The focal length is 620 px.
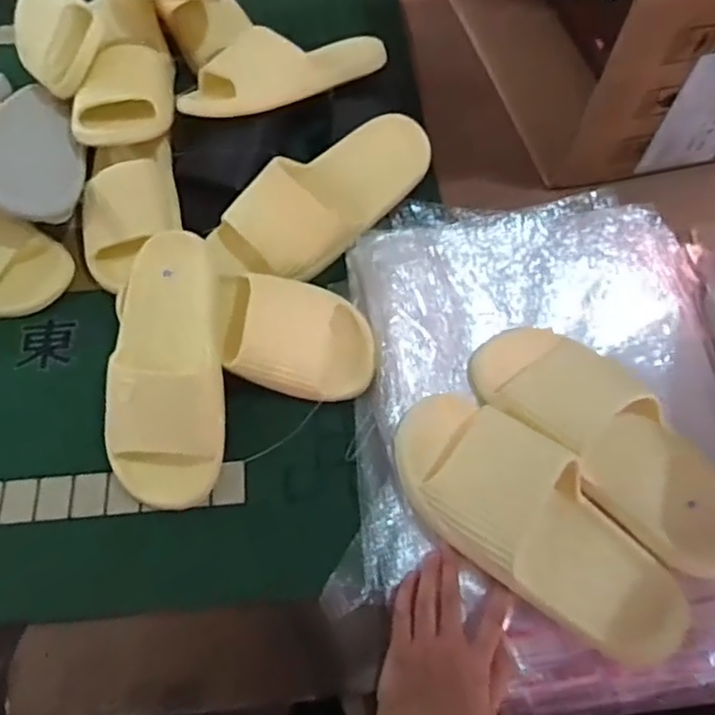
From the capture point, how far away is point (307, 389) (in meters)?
0.572

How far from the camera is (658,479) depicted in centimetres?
51.3

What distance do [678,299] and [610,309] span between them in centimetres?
6.9

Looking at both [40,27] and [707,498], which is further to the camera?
[40,27]

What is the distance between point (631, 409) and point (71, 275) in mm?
563

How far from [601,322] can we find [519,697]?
0.341m

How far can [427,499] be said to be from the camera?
51.0cm

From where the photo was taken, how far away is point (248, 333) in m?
0.558

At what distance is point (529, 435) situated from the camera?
50.8cm

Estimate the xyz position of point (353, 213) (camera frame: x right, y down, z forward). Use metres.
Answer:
(-0.004, -0.144, 0.620)

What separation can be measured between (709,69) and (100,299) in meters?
0.656

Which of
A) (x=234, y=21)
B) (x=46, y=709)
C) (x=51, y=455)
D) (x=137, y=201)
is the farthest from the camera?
(x=234, y=21)

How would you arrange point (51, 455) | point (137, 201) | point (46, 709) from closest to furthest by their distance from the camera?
point (46, 709)
point (51, 455)
point (137, 201)

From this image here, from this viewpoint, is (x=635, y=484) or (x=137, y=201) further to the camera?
(x=137, y=201)

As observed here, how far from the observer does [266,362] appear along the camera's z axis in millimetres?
561

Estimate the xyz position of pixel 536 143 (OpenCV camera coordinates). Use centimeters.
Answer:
(21.5, -25.7, 74.5)

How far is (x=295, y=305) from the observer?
579mm

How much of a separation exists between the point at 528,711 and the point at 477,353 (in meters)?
0.298

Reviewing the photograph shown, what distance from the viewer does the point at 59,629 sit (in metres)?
0.488

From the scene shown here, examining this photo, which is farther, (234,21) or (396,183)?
(234,21)

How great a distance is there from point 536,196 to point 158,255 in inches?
16.98

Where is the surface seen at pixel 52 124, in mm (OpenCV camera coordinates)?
(-330, -252, 669)

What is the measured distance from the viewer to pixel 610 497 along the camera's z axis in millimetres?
511
